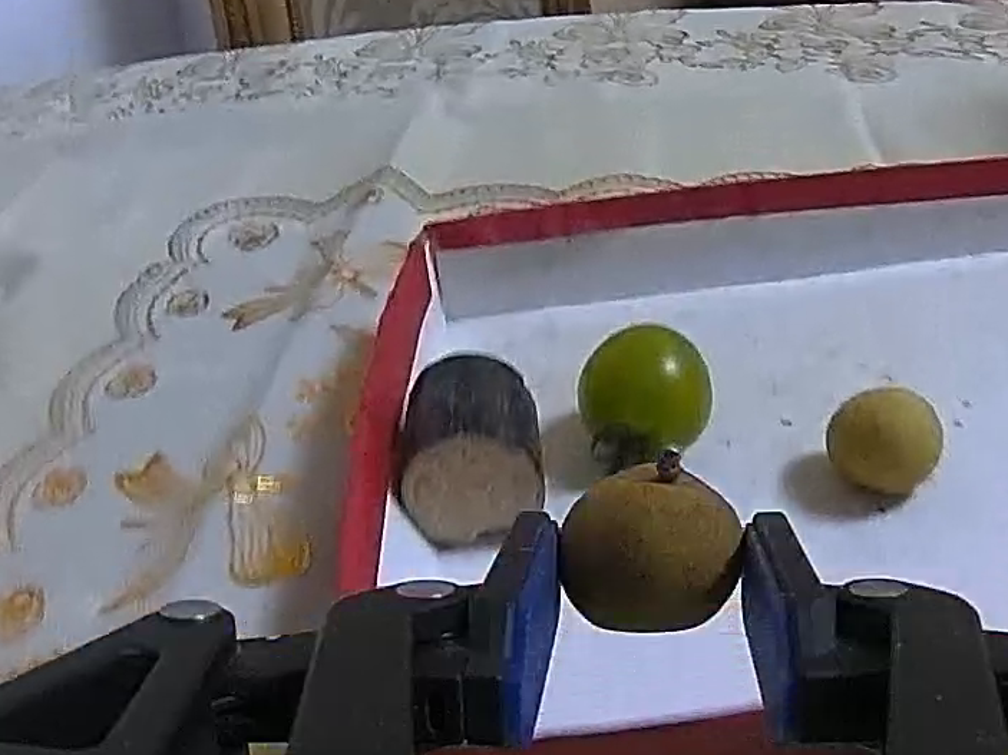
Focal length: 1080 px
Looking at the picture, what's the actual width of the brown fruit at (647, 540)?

I'd estimate 2.5 centimetres.

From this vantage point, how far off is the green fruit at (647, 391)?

It's 26.2 centimetres away.

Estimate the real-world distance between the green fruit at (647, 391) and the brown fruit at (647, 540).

Roughly 12.0 centimetres in a straight line.

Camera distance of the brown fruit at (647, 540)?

14.2 centimetres or so.

